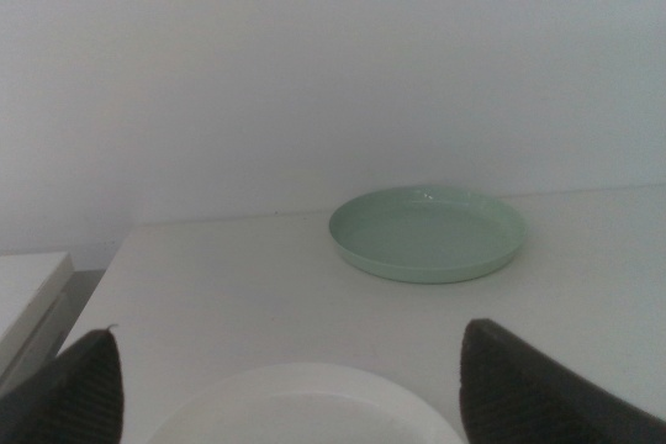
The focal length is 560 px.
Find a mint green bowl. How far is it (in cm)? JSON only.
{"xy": [428, 231], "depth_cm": 57.2}
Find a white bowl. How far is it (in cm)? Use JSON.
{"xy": [299, 403], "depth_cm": 36.9}
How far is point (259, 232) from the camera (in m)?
0.612
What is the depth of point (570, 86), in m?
0.581
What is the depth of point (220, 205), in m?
0.651
